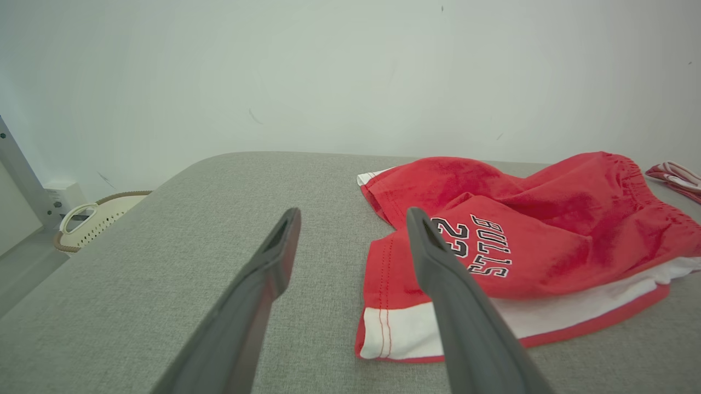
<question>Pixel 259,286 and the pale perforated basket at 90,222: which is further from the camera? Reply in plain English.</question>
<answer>The pale perforated basket at 90,222 is more distant.</answer>
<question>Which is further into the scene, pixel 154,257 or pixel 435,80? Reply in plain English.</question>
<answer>Pixel 435,80 is further away.</answer>
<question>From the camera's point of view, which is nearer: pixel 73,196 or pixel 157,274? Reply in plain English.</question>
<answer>Should be pixel 157,274.</answer>
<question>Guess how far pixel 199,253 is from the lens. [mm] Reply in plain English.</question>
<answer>Depth: 242 mm.</answer>
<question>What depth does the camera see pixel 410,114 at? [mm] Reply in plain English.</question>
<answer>Somewhere near 579 mm.</answer>
